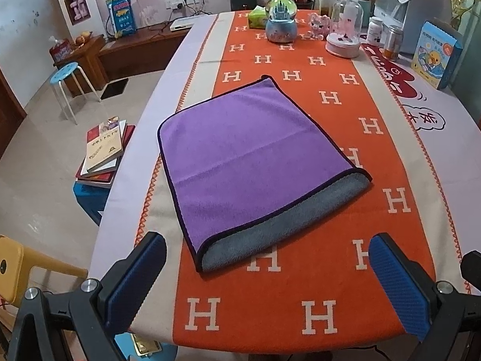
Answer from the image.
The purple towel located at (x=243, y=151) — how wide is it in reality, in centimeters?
Just about 29.7 centimeters.
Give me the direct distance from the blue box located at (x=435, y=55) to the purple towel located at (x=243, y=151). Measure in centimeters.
They're about 61.5 centimeters apart.
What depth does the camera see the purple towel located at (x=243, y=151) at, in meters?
The purple towel located at (x=243, y=151) sits about 0.424 meters away.
